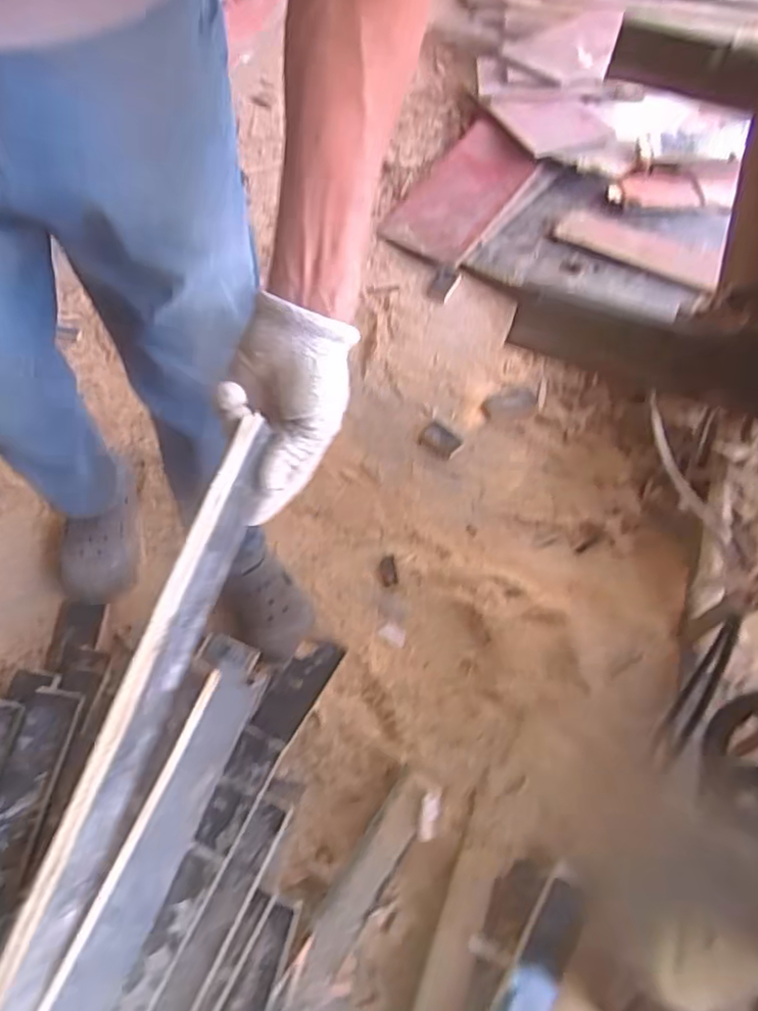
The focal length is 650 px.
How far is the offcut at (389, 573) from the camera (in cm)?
119.8
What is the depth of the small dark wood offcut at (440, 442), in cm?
135.0
